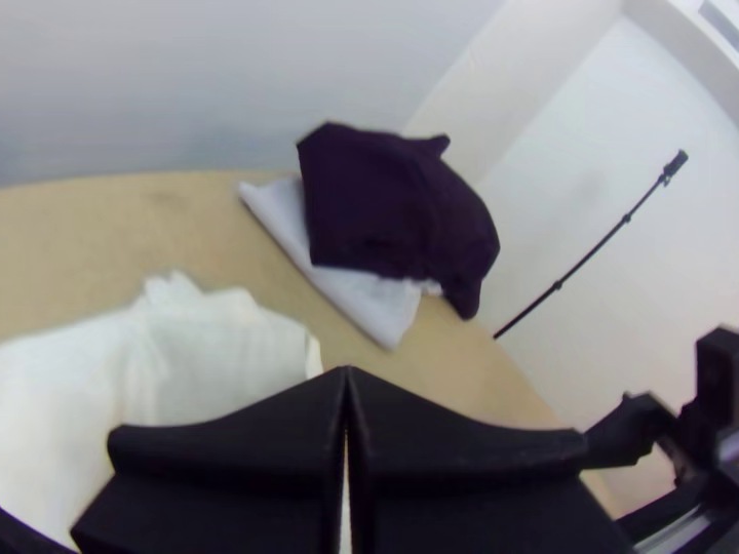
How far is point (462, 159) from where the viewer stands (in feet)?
4.047

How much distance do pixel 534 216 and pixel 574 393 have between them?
2.871 feet

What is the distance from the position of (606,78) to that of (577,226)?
0.748 meters

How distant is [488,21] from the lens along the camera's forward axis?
0.626m

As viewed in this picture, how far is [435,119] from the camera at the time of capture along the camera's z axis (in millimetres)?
859

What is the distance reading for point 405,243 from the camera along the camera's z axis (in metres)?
0.315

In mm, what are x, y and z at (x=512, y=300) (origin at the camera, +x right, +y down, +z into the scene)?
(702, 110, 1633)

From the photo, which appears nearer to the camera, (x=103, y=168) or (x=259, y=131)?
(x=103, y=168)

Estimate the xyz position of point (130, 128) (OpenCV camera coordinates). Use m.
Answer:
(-0.283, -0.182, 0.327)

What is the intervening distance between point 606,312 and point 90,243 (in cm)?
173.1

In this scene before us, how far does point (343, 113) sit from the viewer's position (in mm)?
605

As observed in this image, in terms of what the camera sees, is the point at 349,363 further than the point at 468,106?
No

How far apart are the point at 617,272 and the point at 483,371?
1339 millimetres

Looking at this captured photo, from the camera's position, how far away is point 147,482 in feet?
0.123

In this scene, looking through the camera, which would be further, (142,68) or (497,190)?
(497,190)

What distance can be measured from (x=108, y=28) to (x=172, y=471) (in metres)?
0.396

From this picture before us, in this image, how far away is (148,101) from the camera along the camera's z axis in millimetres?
319

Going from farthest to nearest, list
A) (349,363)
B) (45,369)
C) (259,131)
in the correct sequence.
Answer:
(259,131) → (349,363) → (45,369)

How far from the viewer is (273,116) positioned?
49.6 cm

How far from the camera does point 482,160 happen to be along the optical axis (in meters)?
1.414

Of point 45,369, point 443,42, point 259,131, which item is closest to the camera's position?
point 45,369

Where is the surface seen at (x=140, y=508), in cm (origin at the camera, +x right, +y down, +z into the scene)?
(-3.0, 3.1, 3.3)

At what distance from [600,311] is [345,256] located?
5.005 ft
